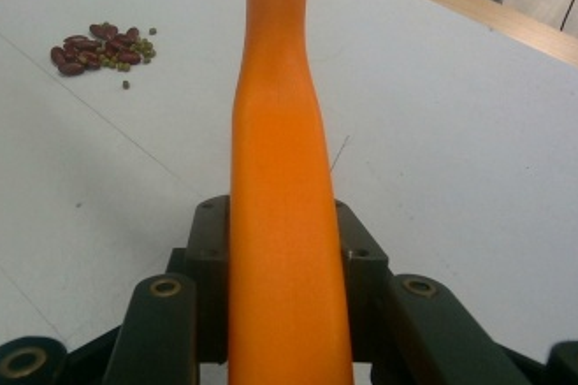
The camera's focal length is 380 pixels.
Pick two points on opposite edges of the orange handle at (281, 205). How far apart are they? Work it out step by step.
Actual span ≈ 2.3 cm
Edges: (231, 205), (334, 205)
Apparent span = 334 − 231 = 103 px
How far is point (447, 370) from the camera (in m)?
0.053
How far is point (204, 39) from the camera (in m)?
0.274
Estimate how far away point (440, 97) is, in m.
0.265
